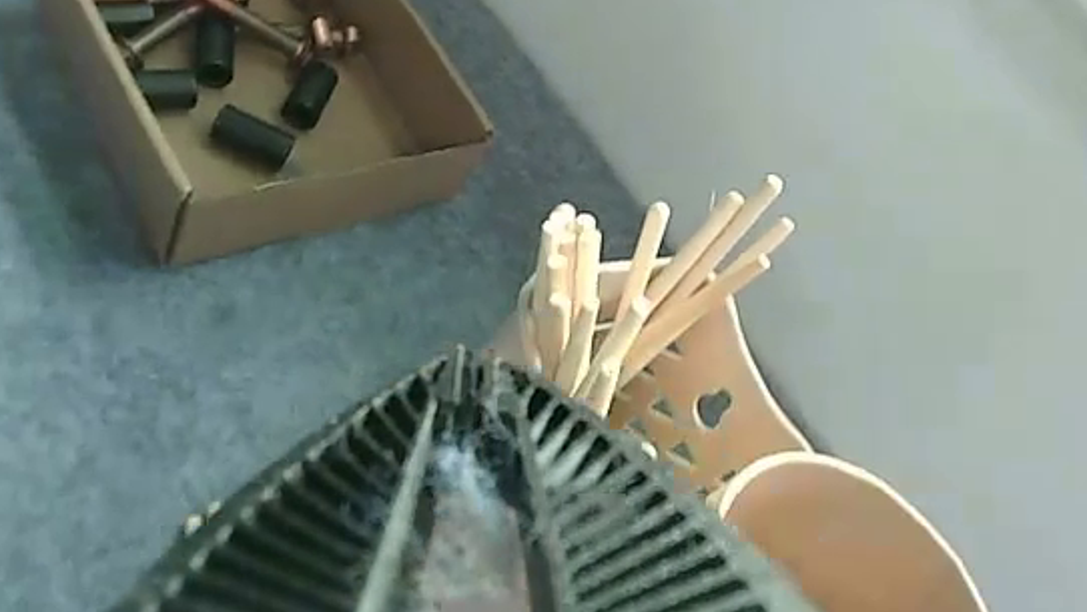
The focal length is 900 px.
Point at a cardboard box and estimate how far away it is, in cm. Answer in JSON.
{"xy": [400, 139], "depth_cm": 45.6}
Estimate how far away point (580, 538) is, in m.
0.092
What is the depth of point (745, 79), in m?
0.463
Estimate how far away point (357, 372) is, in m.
0.374
